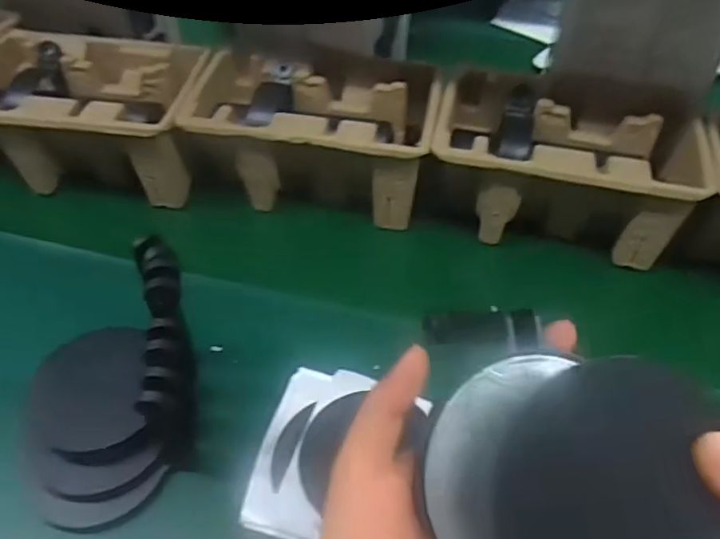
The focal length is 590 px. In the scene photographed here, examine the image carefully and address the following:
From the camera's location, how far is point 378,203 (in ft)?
1.851

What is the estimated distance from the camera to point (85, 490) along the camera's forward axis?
1.311 ft

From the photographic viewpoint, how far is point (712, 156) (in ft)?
1.621

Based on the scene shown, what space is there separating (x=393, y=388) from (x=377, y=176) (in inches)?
13.56

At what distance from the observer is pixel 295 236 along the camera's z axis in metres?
0.610

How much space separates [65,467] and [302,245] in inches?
11.76

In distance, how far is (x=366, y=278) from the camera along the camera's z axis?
0.642 metres

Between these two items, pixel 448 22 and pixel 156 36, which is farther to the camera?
pixel 448 22

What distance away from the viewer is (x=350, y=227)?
2.066ft

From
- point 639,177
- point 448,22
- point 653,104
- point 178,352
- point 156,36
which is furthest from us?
point 448,22

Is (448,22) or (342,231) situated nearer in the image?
(342,231)

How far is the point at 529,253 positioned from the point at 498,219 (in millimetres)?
88

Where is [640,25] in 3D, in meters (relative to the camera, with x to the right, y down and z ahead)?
(0.251, -0.218, 0.531)

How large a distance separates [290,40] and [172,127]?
0.500 feet

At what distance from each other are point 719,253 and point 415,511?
1.458ft

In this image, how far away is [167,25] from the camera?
730mm

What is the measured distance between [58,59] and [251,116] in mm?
224

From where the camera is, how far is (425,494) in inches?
8.96

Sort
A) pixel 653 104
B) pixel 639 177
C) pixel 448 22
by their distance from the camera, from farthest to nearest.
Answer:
pixel 448 22 > pixel 653 104 > pixel 639 177

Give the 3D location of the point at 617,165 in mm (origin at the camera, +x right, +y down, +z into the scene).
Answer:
(212, -86, 489)

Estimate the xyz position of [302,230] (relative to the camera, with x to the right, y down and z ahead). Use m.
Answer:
(-0.060, -0.040, 0.612)

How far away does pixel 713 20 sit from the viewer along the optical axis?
51.3cm

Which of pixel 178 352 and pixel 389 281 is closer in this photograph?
pixel 178 352
